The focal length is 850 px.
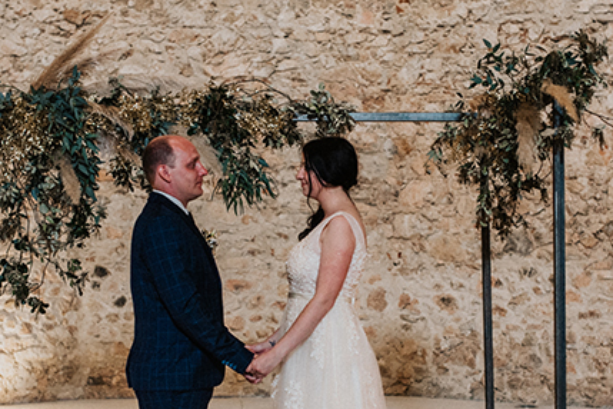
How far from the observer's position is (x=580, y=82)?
356cm

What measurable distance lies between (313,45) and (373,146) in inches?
45.8

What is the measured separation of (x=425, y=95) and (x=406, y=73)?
29cm

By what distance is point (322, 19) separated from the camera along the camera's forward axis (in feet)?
28.0

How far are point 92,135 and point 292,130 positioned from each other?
0.93 meters

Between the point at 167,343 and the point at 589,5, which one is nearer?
the point at 167,343

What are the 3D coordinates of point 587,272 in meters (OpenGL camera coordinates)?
(2.57, -0.62, -7.76)

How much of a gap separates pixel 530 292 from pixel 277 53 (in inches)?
132

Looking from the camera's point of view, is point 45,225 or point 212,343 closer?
point 212,343

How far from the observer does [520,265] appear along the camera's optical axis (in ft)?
26.2

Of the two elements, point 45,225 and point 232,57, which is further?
point 232,57

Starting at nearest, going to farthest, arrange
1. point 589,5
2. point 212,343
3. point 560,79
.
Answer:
point 212,343, point 560,79, point 589,5

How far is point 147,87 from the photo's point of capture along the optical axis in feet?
12.6

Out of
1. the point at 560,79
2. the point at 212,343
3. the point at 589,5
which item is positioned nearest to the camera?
the point at 212,343

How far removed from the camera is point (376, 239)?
8432 mm

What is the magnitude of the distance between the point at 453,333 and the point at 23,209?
5100mm

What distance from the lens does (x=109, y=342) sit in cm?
809

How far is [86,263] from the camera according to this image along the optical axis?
8135 mm

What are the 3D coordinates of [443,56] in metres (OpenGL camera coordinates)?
(1.33, 1.42, -8.33)

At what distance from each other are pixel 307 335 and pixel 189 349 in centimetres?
44

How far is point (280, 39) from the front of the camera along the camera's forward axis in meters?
8.50

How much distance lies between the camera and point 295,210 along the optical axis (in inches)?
334

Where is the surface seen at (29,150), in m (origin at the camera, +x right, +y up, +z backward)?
(-1.14, 0.22, -3.51)
